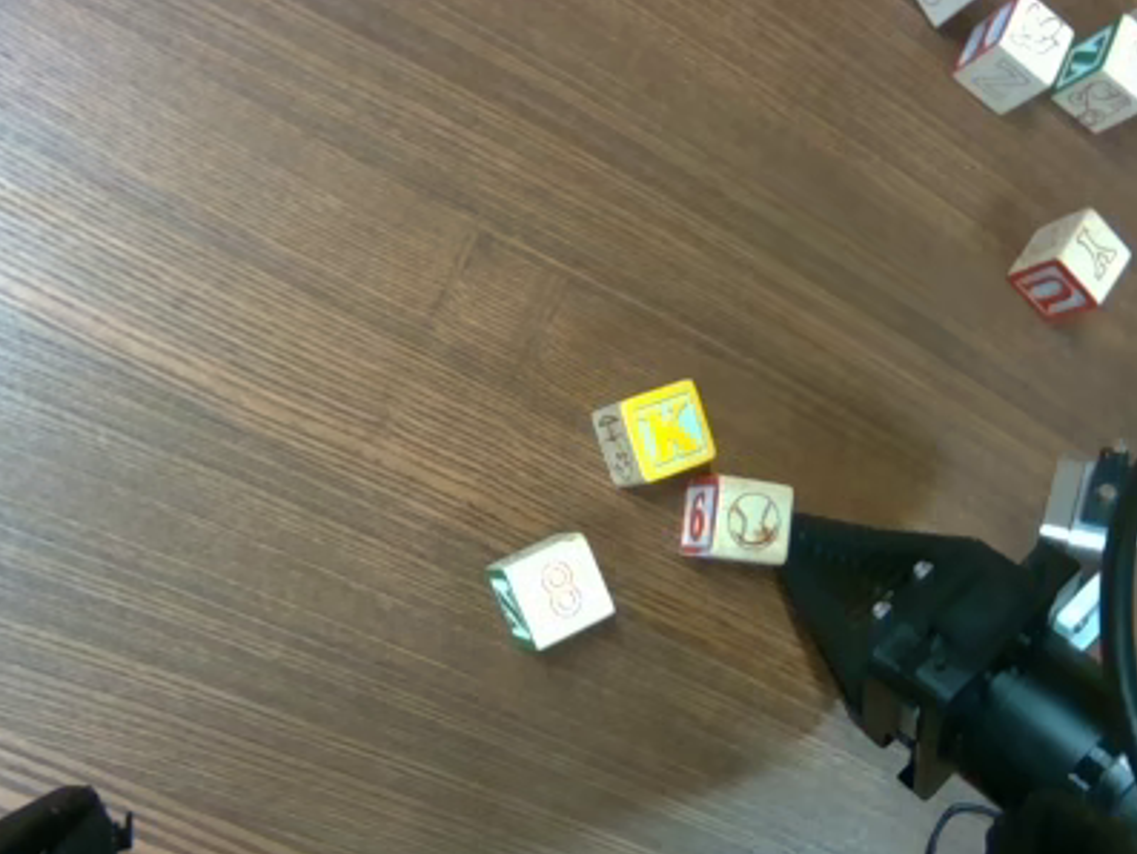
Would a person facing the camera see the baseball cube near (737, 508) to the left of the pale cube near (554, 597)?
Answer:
Yes
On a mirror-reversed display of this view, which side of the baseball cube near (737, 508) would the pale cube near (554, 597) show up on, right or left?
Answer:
Right
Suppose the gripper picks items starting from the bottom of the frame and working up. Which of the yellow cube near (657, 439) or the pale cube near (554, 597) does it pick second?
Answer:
The yellow cube
